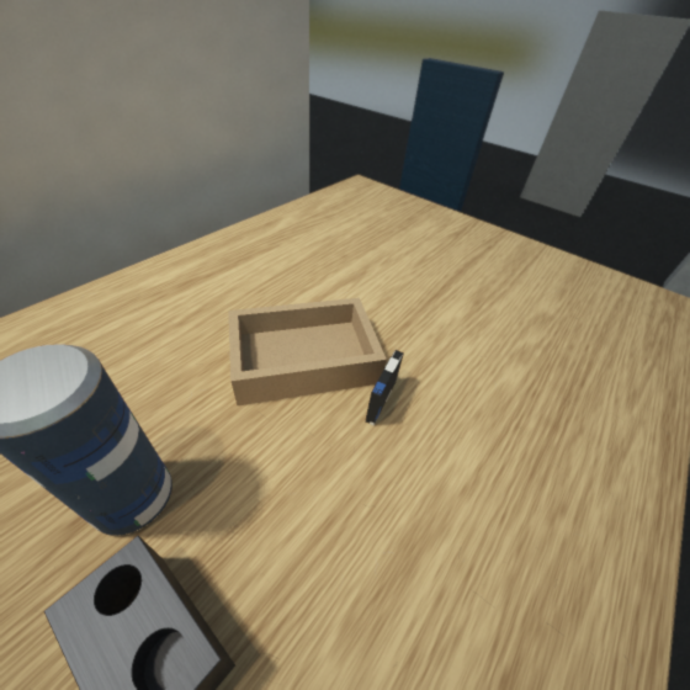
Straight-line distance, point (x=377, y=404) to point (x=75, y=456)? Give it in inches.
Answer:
8
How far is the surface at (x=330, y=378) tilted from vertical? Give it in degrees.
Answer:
0
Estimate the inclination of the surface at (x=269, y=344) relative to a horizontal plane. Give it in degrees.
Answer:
0
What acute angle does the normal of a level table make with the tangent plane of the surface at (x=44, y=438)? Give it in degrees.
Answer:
0
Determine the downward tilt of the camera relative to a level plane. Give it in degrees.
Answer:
45
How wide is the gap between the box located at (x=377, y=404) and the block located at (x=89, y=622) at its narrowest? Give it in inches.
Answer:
7
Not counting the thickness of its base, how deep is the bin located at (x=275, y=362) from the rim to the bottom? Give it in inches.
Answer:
1
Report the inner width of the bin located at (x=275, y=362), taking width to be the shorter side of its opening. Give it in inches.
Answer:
3
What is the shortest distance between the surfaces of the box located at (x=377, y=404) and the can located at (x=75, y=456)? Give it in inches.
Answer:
6
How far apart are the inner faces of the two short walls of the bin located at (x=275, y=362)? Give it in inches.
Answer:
5
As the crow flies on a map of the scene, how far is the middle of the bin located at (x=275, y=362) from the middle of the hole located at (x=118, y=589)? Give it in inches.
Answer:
9
